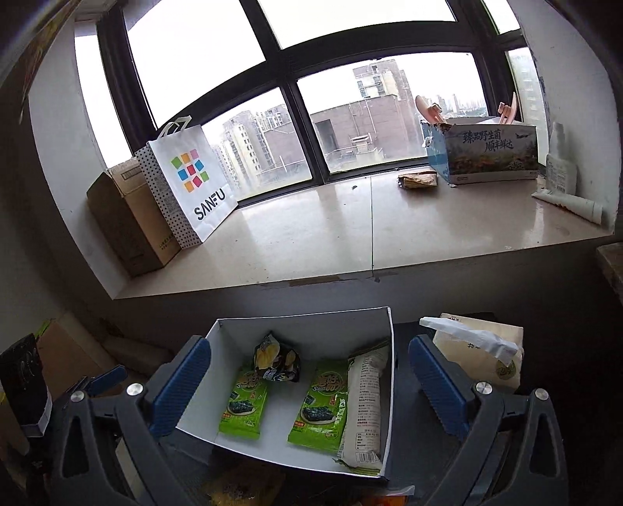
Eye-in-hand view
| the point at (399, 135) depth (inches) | 27.3 |
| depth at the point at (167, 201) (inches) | 26.5 |
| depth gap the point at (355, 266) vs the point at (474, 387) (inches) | 12.1 |
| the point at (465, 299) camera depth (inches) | 13.0 |
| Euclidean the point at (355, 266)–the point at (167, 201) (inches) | 25.8 |
